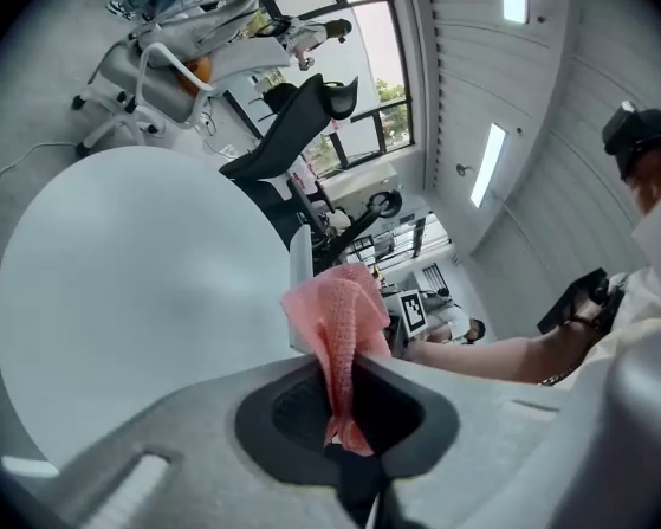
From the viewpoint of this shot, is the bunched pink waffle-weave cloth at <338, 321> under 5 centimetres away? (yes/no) no
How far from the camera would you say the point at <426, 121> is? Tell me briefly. It's 240 centimetres away.
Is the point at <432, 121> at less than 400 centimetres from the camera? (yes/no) yes
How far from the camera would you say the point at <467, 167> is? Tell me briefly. It's roughly 196 centimetres from the lens.
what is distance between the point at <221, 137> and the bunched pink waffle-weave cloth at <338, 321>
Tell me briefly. Just about 220 centimetres.
